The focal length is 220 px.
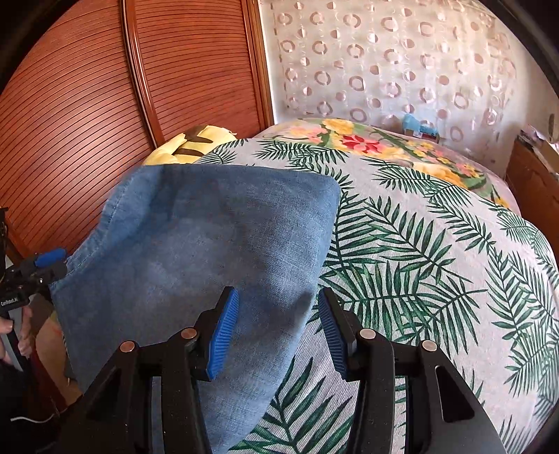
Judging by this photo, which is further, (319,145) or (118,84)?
(319,145)

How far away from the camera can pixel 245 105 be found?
1012 mm

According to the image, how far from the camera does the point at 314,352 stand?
13.2 centimetres

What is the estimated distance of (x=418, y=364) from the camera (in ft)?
0.205

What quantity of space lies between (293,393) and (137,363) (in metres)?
0.095

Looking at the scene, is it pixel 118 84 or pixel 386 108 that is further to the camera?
pixel 386 108

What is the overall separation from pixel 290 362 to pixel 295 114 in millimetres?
2283

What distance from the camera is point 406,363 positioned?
6.5cm

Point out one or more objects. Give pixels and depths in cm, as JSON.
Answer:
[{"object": "bed", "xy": [419, 244], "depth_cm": 18.9}, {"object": "folded pants", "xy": [196, 251], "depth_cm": 17.5}]

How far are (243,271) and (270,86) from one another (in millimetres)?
2330

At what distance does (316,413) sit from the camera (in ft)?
0.336

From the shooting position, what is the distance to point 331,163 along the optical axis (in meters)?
0.322

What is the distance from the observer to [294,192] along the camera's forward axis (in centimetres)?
18.2

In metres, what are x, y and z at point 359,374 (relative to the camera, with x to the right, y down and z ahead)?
(0.031, 0.049, 0.066)

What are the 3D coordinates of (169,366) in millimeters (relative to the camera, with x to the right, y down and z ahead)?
(-36, 43, 60)

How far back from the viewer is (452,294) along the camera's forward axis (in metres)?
0.145

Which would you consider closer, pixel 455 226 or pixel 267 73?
pixel 455 226
